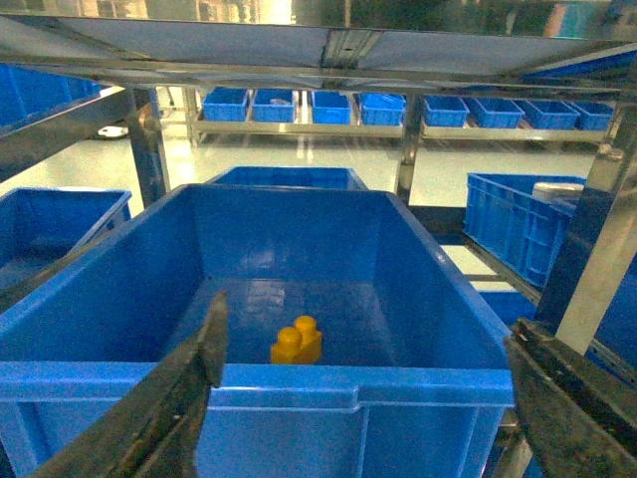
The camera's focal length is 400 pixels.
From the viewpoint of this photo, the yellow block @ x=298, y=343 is forty-six centimetres away.
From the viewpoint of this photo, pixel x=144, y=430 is seven centimetres away.
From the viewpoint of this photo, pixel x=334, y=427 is twenty-four centimetres away.
